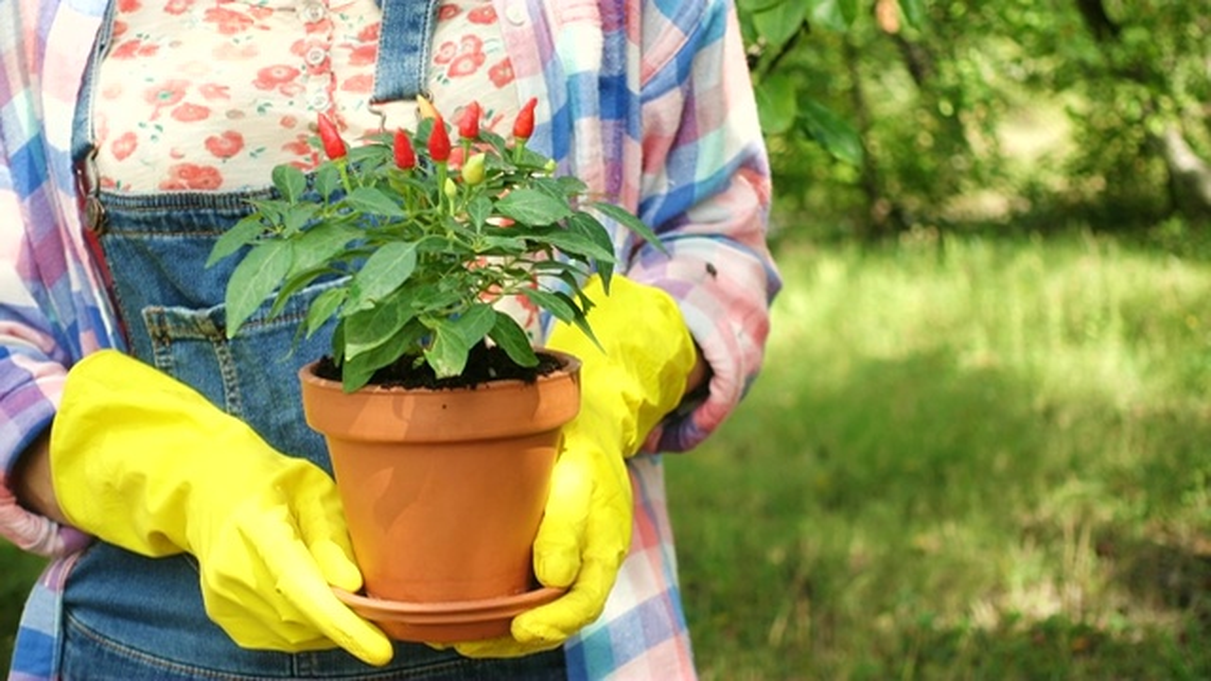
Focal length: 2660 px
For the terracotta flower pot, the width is 0.13m.
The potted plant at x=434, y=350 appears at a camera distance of 1.38m.
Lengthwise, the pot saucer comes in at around 0.12m.
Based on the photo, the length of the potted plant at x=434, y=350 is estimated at 0.28m.
